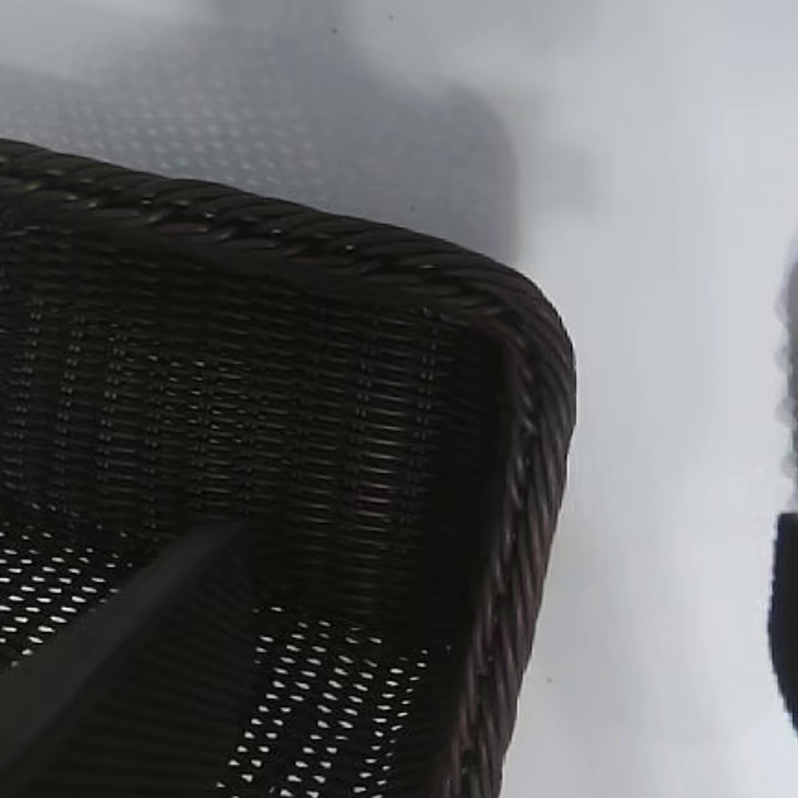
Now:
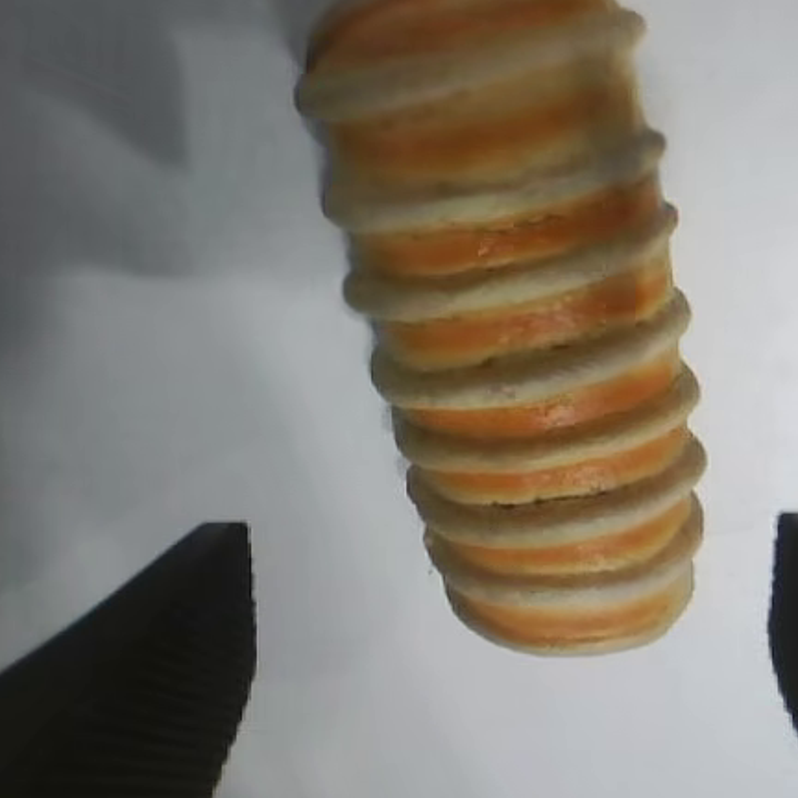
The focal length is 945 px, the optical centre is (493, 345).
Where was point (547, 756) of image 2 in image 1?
out of view
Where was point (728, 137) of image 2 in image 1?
out of view
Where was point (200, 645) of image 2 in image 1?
on the gripper
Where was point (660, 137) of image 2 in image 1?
out of view
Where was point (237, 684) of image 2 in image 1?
on the gripper
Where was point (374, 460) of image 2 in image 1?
hidden
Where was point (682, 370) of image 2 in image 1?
out of view
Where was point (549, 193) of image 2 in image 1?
out of view
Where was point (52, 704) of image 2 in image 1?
on the gripper
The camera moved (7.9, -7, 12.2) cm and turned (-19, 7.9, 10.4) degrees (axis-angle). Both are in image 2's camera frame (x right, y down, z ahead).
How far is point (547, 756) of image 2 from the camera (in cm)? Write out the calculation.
In image 1: out of view, so can't triangulate
Estimated depth ≈ 23.7 cm
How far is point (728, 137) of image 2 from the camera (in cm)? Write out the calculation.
In image 1: out of view, so can't triangulate
Estimated depth ≈ 17.9 cm
